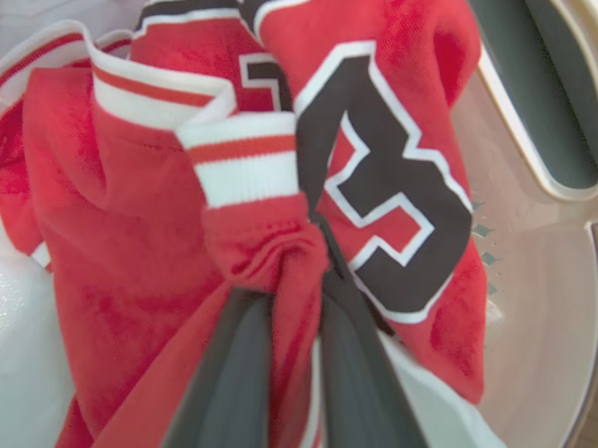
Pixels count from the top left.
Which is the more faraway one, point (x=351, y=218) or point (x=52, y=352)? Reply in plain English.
Looks like point (x=52, y=352).

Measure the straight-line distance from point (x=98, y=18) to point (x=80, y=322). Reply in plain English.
approx 10.5 cm

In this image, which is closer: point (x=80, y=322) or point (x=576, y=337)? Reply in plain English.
point (x=80, y=322)

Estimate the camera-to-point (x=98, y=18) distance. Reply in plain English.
Close to 12.5 cm.

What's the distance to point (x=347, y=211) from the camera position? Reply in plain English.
10.6 cm, roughly.

